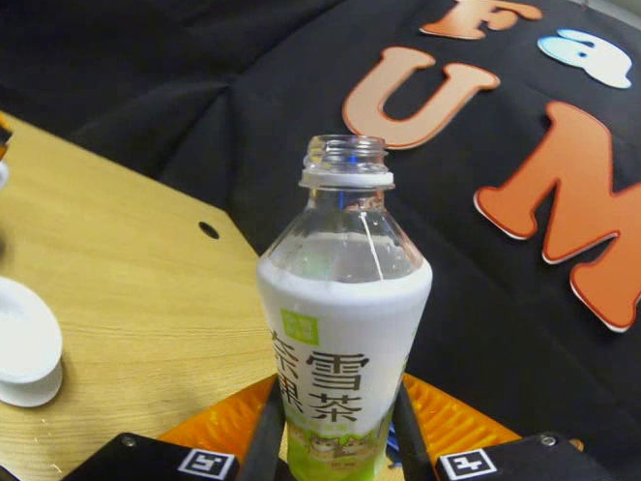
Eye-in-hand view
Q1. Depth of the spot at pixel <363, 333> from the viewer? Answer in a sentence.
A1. The range from the camera to the spot at pixel <363, 333> is 3.1 inches.

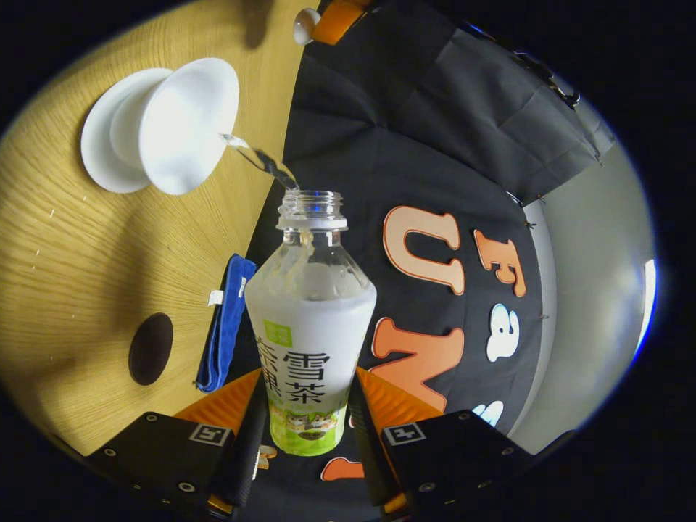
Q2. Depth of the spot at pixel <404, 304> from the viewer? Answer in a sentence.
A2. The range from the camera to the spot at pixel <404, 304> is 22.0 inches.

